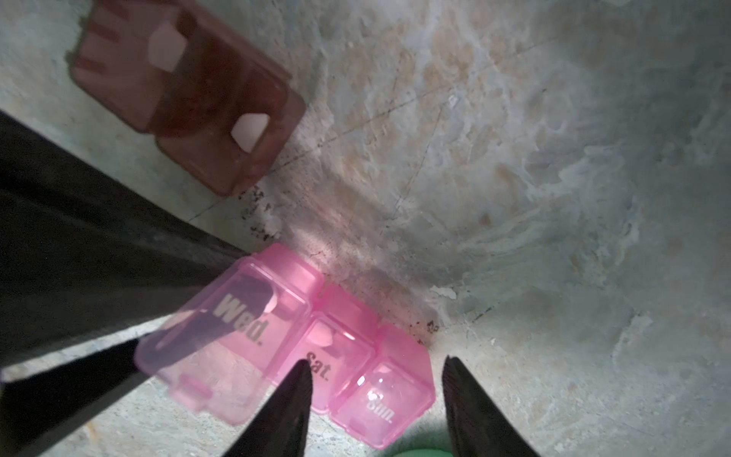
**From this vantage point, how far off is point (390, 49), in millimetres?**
It's 86 millimetres away.

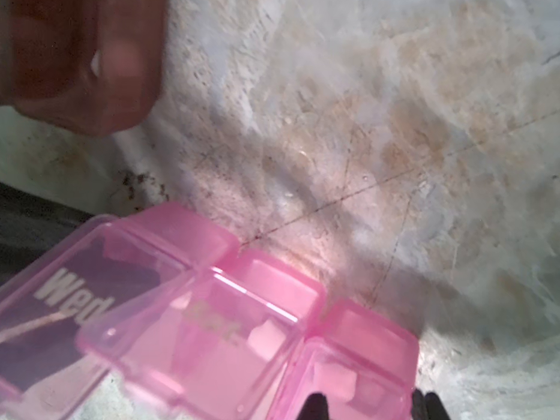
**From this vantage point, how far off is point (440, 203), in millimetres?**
It's 96 millimetres away.

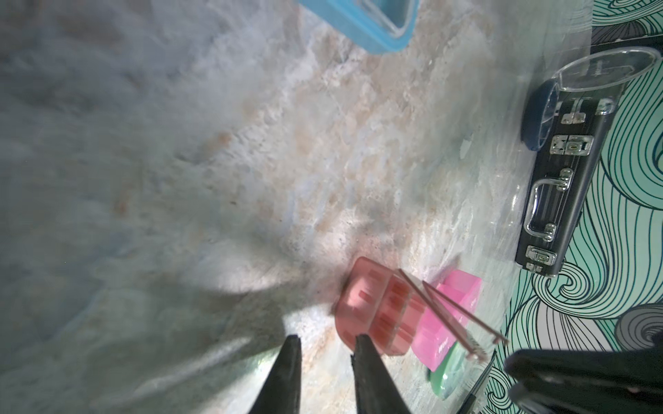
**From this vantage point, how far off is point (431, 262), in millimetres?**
It's 187 millimetres away.

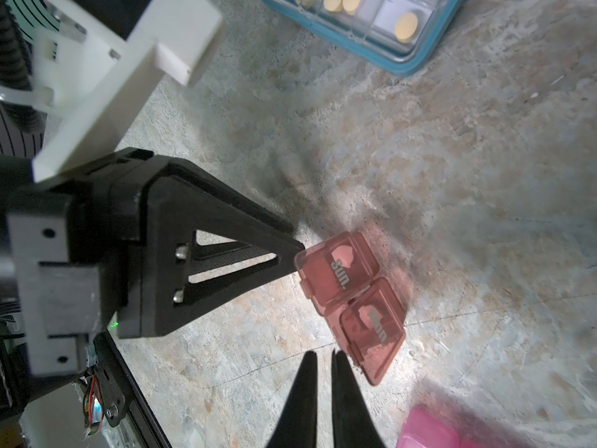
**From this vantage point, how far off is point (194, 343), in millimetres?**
It's 250 millimetres away.

